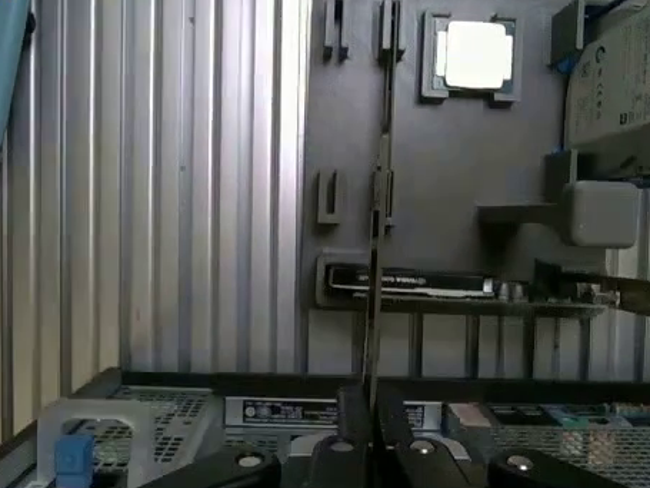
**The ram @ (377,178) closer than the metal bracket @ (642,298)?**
No

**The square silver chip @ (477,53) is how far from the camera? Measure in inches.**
14.2 in

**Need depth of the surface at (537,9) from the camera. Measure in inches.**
14.8 in

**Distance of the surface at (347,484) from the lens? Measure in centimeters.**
9.3 cm

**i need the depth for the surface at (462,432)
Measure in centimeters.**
32.5 cm

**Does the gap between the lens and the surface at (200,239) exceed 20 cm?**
Yes

